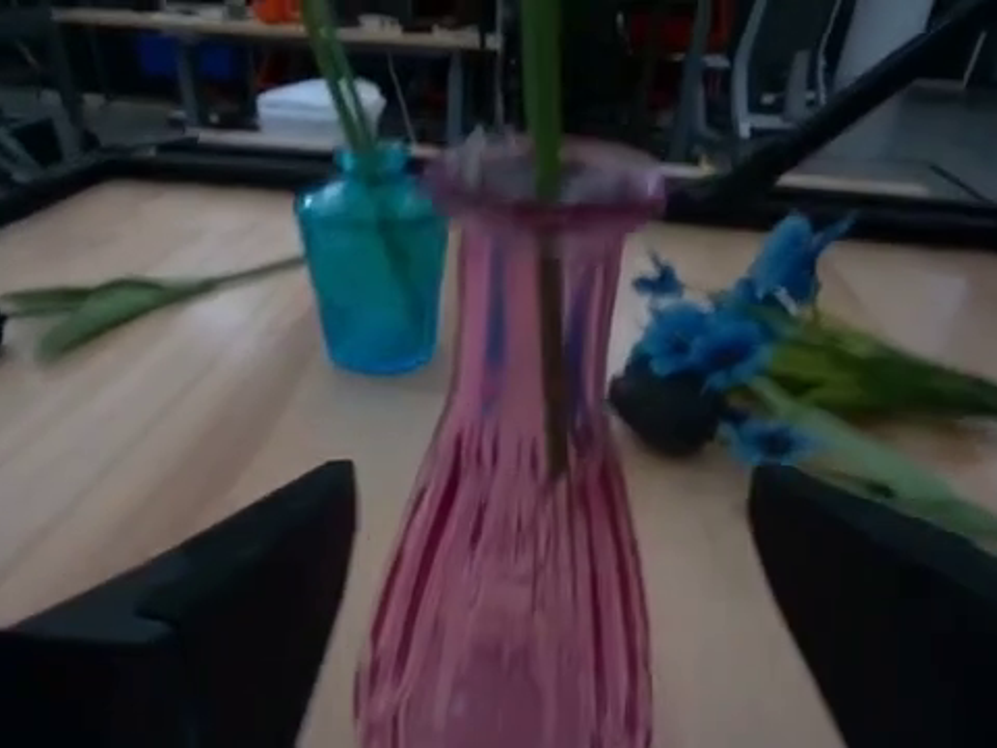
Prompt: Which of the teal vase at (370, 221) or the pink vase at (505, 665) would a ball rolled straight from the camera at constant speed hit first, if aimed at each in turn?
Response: the pink vase

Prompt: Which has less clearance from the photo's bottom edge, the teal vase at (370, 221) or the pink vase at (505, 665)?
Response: the pink vase

